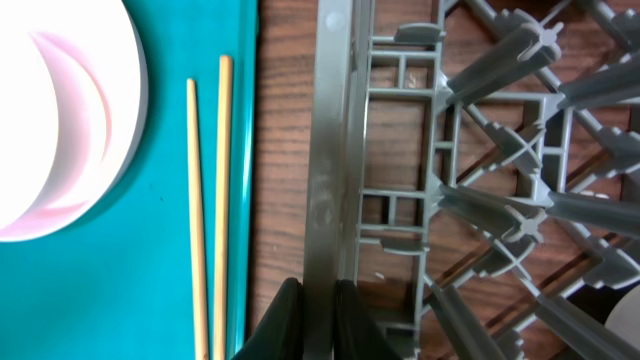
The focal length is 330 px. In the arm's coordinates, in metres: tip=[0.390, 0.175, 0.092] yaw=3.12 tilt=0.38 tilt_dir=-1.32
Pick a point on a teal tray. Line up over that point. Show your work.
Teal tray: at (96, 304)
Where the gripper would land: (316, 297)
Gap right in the image ≈ -0.156 m
Gap up in the image ≈ -0.055 m
Image right, in the arm's axes = (cos(yaw), sin(yaw)) = (cos(3.12), sin(3.12)) = (-1.000, 0.022)
Image up, in the arm's axes = (-sin(yaw), cos(yaw)) = (-0.022, -1.000)
Move = gap right × image right + gap up × image up = -0.156 × (-1.000, 0.022) + (-0.055) × (-0.022, -1.000) = (0.157, 0.052) m
Target = tip + move = (0.390, 0.175) + (0.157, 0.052) = (0.547, 0.227) m
Length of the move = √(0.157² + 0.052²) = 0.165 m
Already lined up (within 0.02 m)? 0.165 ≥ 0.02, so no
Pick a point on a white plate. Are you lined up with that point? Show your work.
White plate: at (27, 93)
Where the gripper would land: (316, 297)
Gap right in the image ≈ -0.140 m
Gap up in the image ≈ 0.070 m
Image right, in the arm's axes = (cos(yaw), sin(yaw)) = (cos(3.12), sin(3.12)) = (-1.000, 0.022)
Image up, in the arm's axes = (-sin(yaw), cos(yaw)) = (-0.022, -1.000)
Move = gap right × image right + gap up × image up = -0.140 × (-1.000, 0.022) + 0.070 × (-0.022, -1.000) = (0.138, -0.073) m
Target = tip + move = (0.390, 0.175) + (0.138, -0.073) = (0.528, 0.102) m
Length of the move = √(0.138² + (-0.073)²) = 0.156 m
Lined up (within 0.02 m)? 0.156 ≥ 0.02, so no
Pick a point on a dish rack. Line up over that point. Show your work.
Dish rack: at (498, 64)
Where the gripper would land: (316, 297)
Gap right in the image ≈ 0.069 m
Gap up in the image ≈ 0.080 m
Image right, in the arm's axes = (cos(yaw), sin(yaw)) = (cos(3.12), sin(3.12)) = (-1.000, 0.022)
Image up, in the arm's axes = (-sin(yaw), cos(yaw)) = (-0.022, -1.000)
Move = gap right × image right + gap up × image up = 0.069 × (-1.000, 0.022) + 0.080 × (-0.022, -1.000) = (-0.071, -0.078) m
Target = tip + move = (0.390, 0.175) + (-0.071, -0.078) = (0.319, 0.097) m
Length of the move = √((-0.071)² + (-0.078)²) = 0.105 m
Already lined up (within 0.02 m)? 0.105 ≥ 0.02, so no
